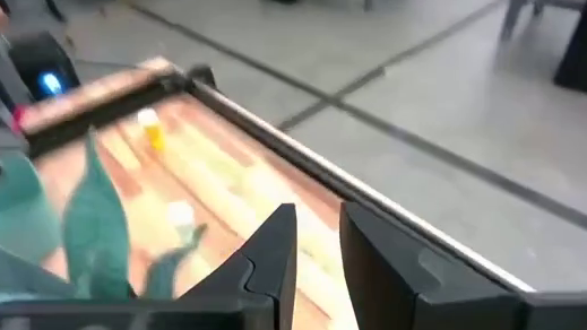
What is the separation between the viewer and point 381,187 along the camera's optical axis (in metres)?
1.67

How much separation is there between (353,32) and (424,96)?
39.53 inches

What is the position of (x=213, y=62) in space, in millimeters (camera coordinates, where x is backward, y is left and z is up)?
(-2708, 591, 752)

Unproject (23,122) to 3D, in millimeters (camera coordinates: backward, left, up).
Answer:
(-691, 513, 80)

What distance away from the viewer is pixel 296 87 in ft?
7.66

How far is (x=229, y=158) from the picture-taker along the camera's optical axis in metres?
0.58

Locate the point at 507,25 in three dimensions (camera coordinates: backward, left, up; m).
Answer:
(-2.594, -1.508, 0.985)

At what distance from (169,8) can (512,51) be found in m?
3.07

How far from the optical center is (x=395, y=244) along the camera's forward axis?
0.08 metres

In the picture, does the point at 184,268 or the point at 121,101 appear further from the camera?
the point at 121,101

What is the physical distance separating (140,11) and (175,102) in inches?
139.99

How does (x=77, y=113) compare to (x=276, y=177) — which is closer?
(x=276, y=177)

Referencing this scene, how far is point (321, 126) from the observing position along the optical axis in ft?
6.70

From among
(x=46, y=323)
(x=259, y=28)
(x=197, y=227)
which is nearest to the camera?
(x=46, y=323)

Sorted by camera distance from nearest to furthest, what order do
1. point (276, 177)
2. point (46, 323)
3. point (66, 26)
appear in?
point (46, 323), point (276, 177), point (66, 26)

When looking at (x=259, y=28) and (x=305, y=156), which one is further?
(x=259, y=28)

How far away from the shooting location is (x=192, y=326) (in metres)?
0.04

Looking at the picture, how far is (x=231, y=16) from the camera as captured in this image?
3.33 m

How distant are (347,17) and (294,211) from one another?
10.701 feet

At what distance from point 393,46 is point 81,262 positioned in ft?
8.80

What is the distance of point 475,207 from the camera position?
154.2 centimetres

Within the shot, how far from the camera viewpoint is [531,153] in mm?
1734

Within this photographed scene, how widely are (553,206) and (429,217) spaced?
0.50 meters
